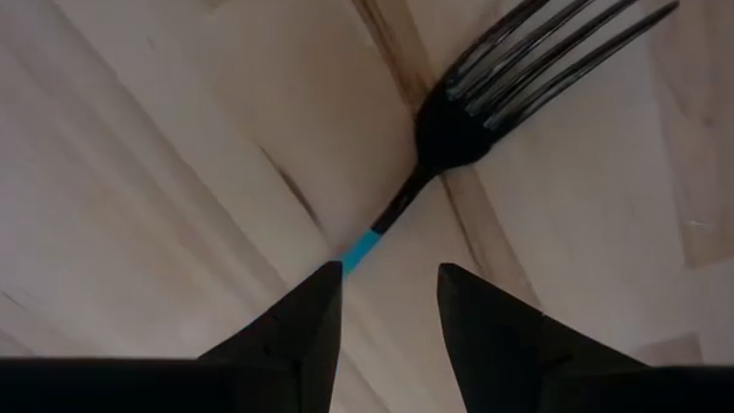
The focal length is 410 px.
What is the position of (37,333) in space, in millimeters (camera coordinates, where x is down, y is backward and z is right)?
(47, -148, -123)

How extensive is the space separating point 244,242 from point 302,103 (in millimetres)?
47

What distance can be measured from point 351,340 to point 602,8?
11.8cm

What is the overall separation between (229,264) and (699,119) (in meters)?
0.131

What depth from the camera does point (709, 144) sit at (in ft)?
0.327

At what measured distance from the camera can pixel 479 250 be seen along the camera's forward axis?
11.9 centimetres

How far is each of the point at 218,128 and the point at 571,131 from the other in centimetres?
8.8

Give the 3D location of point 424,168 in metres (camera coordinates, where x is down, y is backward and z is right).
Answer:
(-0.010, -0.105, 0.015)

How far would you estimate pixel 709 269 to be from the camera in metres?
0.119

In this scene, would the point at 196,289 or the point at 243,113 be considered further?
the point at 196,289

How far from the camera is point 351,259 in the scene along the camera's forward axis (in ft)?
0.402

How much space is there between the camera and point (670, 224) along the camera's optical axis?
112 millimetres

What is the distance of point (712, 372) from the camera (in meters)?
0.035

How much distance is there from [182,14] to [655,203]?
12.6 centimetres

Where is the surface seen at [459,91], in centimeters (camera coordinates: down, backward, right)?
(-2.7, -9.5, 2.1)

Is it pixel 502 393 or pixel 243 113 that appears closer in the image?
pixel 502 393

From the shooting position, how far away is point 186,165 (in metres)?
0.109

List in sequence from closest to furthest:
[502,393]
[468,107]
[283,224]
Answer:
[502,393]
[468,107]
[283,224]

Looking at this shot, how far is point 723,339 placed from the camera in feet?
0.436

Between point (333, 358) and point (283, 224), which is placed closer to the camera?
point (333, 358)

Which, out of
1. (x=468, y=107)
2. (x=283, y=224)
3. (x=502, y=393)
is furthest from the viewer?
(x=283, y=224)

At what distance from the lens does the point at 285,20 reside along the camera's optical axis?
0.294 feet
